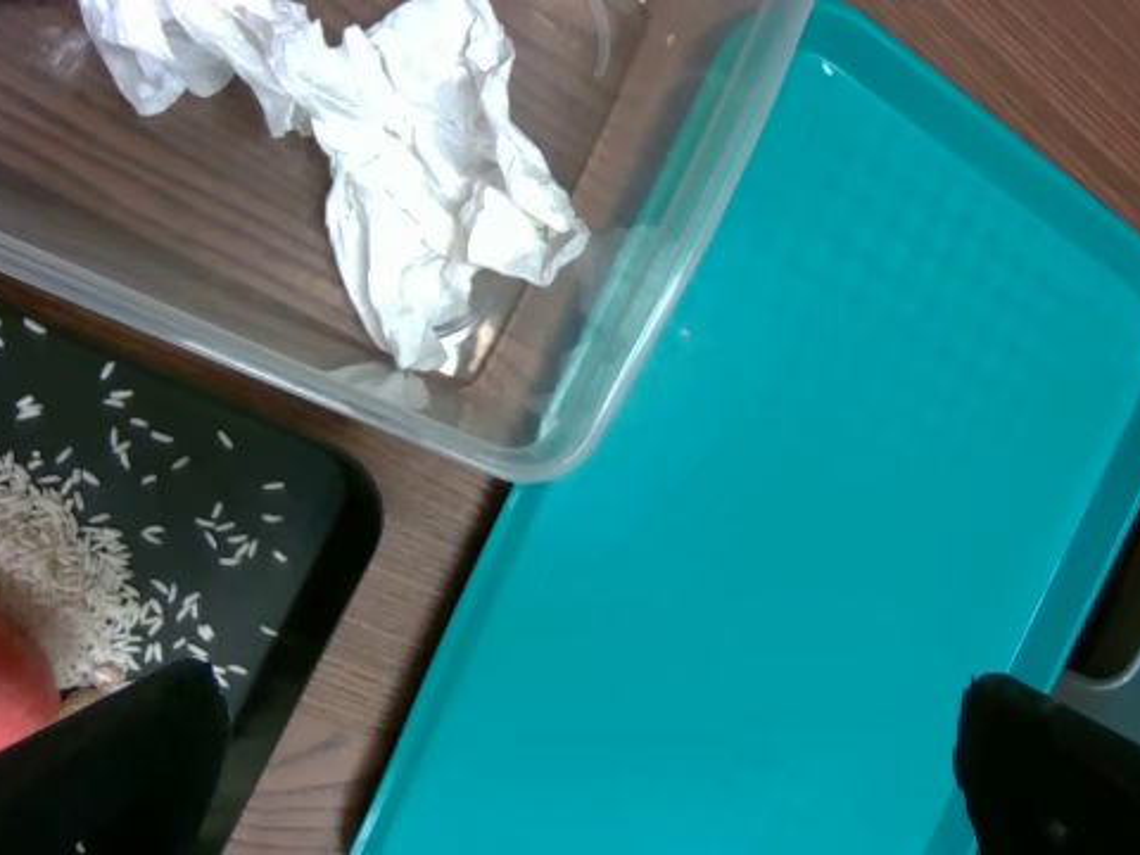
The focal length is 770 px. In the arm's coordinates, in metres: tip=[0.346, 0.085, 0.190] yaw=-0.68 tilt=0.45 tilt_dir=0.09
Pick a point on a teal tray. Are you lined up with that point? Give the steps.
Teal tray: at (825, 542)
Spot straight below the gripper: (412, 443)
Error right in the picture ≈ 0.180 m
Error up in the picture ≈ -0.052 m
Picture right, in the arm's axes = (cos(yaw), sin(yaw)) = (cos(-0.68), sin(-0.68)) = (0.778, -0.629)
Picture up, in the arm's axes = (-sin(yaw), cos(yaw)) = (0.629, 0.778)
Move = error right × picture right + error up × picture up = 0.180 × (0.778, -0.629) + (-0.052) × (0.629, 0.778) = (0.107, -0.154) m
New position = tip + move = (0.346, 0.085) + (0.107, -0.154) = (0.453, -0.069) m
Distance to move = √(0.107² + (-0.154)²) = 0.188 m
Lined up (within 0.02 m)? 0.188 ≥ 0.02, so no
